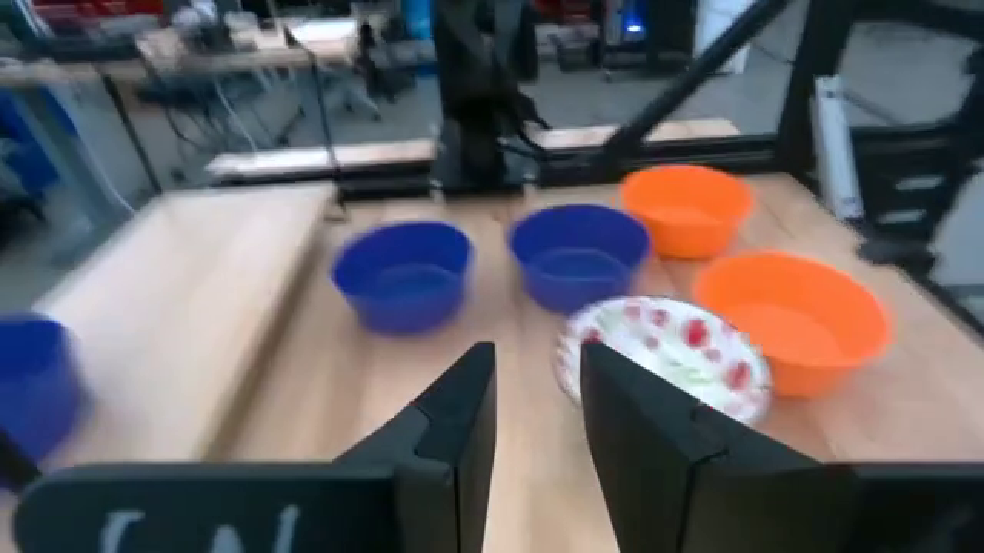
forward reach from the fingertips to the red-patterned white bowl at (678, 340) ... 0.209m
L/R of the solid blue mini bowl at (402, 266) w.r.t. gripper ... left
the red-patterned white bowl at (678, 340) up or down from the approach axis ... down
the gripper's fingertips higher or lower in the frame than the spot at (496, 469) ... higher
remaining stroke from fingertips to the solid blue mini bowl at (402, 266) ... 0.352m
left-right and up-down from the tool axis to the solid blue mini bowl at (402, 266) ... 0.100m left and 0.091m down
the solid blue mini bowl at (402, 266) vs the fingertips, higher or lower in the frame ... higher
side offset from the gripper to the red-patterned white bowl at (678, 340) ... 0.113m right
